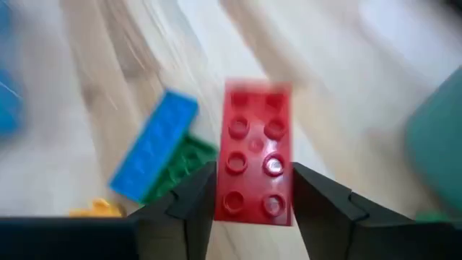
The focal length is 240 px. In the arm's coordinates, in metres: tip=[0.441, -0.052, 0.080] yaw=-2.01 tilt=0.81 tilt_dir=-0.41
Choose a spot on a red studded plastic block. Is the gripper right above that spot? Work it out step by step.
Red studded plastic block: pixel (254, 150)
Where the gripper would land: (253, 170)
Gap right in the picture: about 0.000 m
Gap up in the picture: about 0.007 m
Picture right, in the arm's axes = (cos(yaw), sin(yaw)) = (cos(-2.01), sin(-2.01)) = (-0.425, -0.905)
Picture up, in the arm's axes = (-sin(yaw), cos(yaw)) = (0.905, -0.425)
Move = gap right * picture right + gap up * picture up = 0.000 * (-0.425, -0.905) + 0.007 * (0.905, -0.425) = (0.006, -0.003) m
New position = tip + move = (0.441, -0.052) + (0.006, -0.003) = (0.447, -0.055) m
Length of the move = sqrt(0.006^2 + (-0.003)^2) = 0.007 m
Lined up (within 0.02 m)? 0.007 < 0.02, so yes
